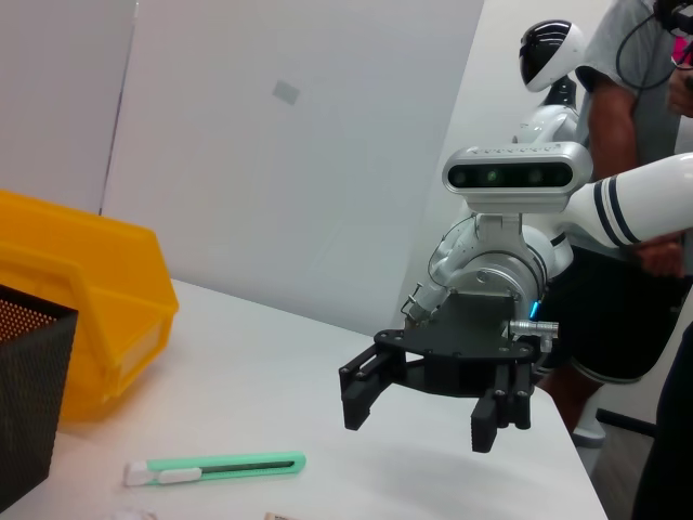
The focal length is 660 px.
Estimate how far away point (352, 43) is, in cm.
79.4
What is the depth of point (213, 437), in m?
0.499
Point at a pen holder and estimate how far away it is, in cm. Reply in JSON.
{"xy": [35, 368], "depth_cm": 35.4}
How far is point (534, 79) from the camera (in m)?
1.991
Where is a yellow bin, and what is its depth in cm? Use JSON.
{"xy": [94, 264], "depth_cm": 56.0}
